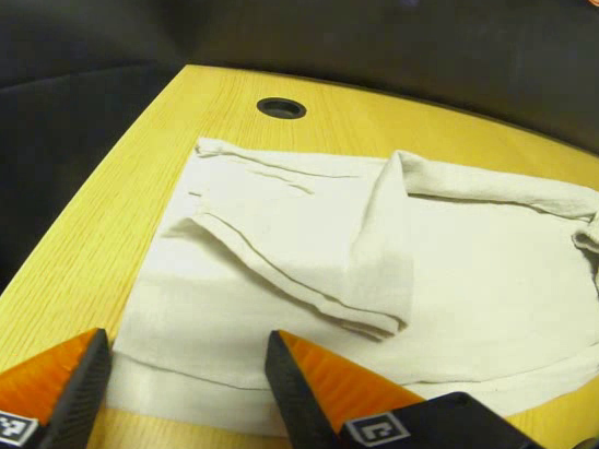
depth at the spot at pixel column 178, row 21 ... 36.2 centimeters
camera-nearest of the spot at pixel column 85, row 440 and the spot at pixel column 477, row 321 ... The spot at pixel column 85, row 440
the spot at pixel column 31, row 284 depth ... 13.8 centimeters
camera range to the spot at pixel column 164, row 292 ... 15.6 centimeters
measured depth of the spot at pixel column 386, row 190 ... 23.9 centimeters
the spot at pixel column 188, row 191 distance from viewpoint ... 22.3 centimeters
